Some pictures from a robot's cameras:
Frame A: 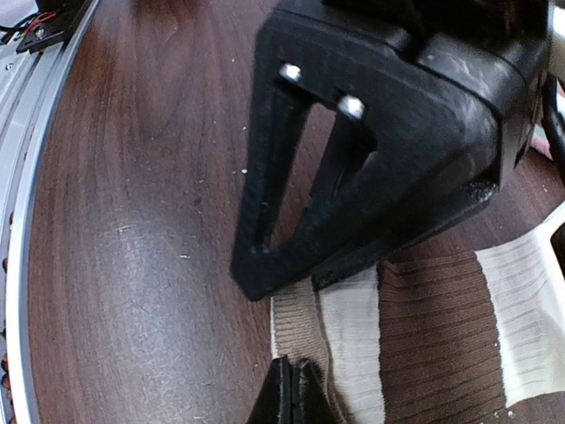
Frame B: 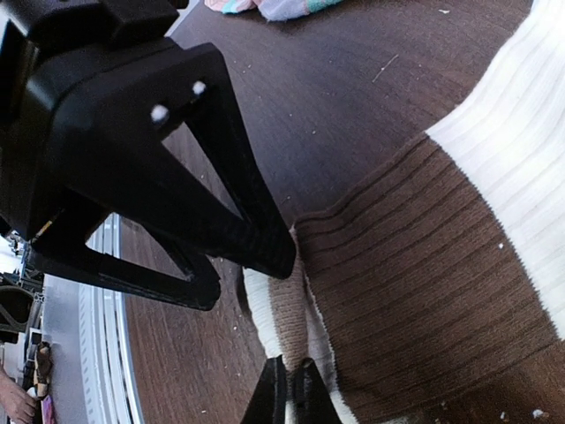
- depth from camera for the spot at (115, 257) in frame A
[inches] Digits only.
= 4.5
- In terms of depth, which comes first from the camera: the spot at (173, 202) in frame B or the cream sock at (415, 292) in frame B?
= spot at (173, 202) in frame B
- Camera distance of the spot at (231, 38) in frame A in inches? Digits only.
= 8.1
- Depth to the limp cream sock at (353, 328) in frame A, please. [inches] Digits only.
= 4.3
